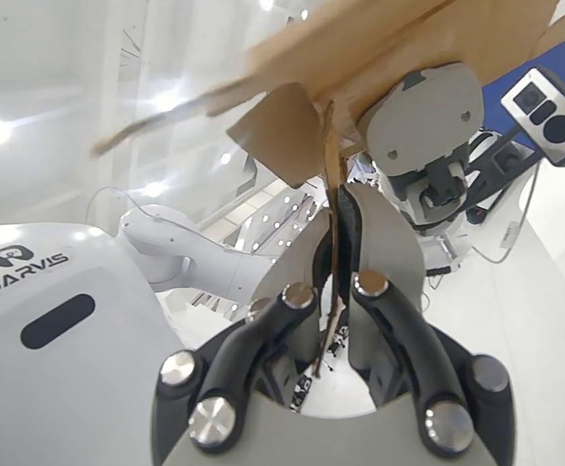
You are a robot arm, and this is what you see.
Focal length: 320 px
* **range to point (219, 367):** 73 mm
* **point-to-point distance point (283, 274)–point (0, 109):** 4521 mm
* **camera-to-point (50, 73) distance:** 3507 mm
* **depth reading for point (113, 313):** 365 mm
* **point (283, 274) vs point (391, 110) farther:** point (391, 110)
